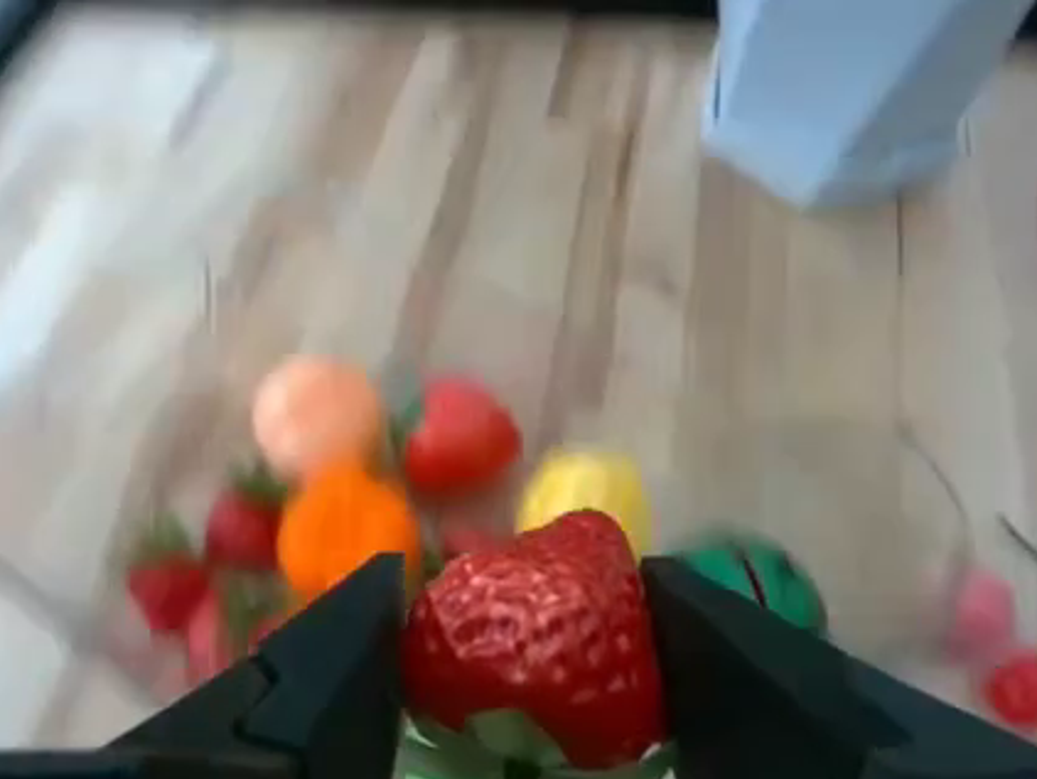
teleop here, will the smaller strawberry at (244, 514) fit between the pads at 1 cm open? no
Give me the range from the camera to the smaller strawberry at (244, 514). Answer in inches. 11.7 in
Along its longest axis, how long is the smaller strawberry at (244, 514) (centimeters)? 3.8 cm
